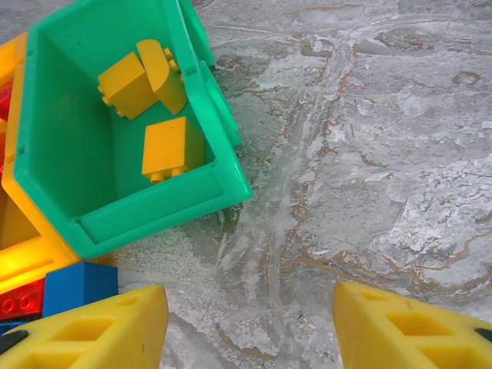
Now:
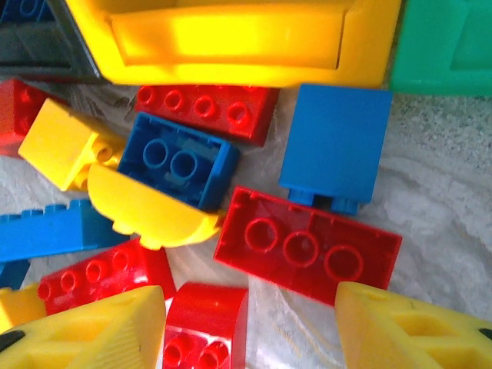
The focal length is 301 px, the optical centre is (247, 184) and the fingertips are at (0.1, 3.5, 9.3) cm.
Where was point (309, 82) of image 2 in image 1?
[49, 272]
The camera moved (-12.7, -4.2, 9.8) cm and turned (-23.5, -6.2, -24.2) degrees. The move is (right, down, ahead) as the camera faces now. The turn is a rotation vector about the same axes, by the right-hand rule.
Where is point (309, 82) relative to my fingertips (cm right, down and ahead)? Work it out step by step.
In image 1: (49, 272)
Lens distortion: small
With the camera's turn undone = (49, 272) rotated by (23.5, 6.2, 24.2) degrees = (97, 70)
Shift in x = 97 - 309 = -212 px
Pixels from centre = 97 - 247 = -150 px
Depth = (focal length * move right - pixels from centre * move ahead) / shift = (301 * (-12.7) - (-150) * 9.8) / (-212) = (-3822.7 - (-1470)) / (-212) = -2352.7 / (-212) = 11.1 cm
Right of the camera = (x - centre x) * depth / focal length = (309 - 247) * 11.1 / 301 = 2.3 cm
Down from the camera = (y - centre y) * depth / focal length = (82 - 184) * 11.1 / 301 = -3.8 cm
Offset = (right, down, depth) - fingertips = (2.3, -3.8, 11.1) - (0.1, 3.5, 9.3) = (2.2, -7.3, 1.8) cm
Would closing now pinch that exact spot? no
